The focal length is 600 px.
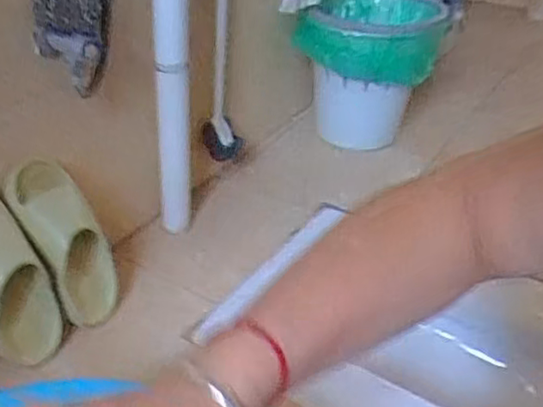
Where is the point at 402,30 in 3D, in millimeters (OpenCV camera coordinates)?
(239, -321, 1159)

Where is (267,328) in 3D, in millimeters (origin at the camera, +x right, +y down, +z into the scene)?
(-2, 57, 275)

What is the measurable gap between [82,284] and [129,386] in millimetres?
298

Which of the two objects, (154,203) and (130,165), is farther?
(154,203)

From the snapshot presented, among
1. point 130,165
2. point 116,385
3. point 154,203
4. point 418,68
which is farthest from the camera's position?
point 418,68

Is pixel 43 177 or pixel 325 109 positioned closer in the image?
pixel 43 177

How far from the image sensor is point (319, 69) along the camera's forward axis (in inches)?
43.35

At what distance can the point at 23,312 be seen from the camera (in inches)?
26.87

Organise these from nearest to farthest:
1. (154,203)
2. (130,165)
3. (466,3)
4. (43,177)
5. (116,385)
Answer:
(116,385) → (43,177) → (130,165) → (154,203) → (466,3)

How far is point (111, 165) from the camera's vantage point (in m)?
0.917

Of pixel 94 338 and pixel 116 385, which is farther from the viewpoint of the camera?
pixel 94 338

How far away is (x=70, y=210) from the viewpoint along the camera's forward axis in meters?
0.749

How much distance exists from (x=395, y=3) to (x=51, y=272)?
0.962 meters

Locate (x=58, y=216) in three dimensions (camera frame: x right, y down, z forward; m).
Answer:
(-0.269, 0.017, 0.730)

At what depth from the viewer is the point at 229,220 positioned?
1150mm

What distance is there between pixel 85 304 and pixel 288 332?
0.561 meters

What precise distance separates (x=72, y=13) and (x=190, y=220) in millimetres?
522

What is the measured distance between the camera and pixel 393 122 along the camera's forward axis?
1297mm

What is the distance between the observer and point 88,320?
77.8cm

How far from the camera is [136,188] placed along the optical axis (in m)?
0.986

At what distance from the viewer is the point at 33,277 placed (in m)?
0.677

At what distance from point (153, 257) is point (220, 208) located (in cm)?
24.9

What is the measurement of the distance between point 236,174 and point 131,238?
0.287 m
